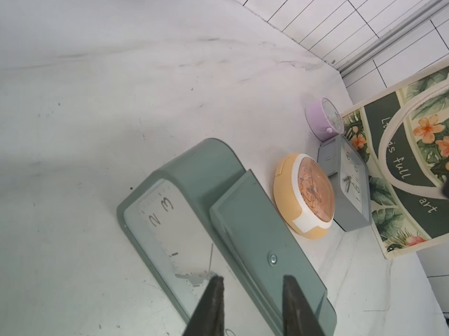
TCP to the alarm clock seen at column 341, row 163 along tool axis - 28.5 cm
end effector approach distance the canvas bag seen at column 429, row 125 - 29.4 cm
the canvas bag lateral offset from the gripper axis - 28.7 cm to the right
lateral gap from the jaws to the alarm clock seen at column 341, row 163 - 15.5 cm to the right
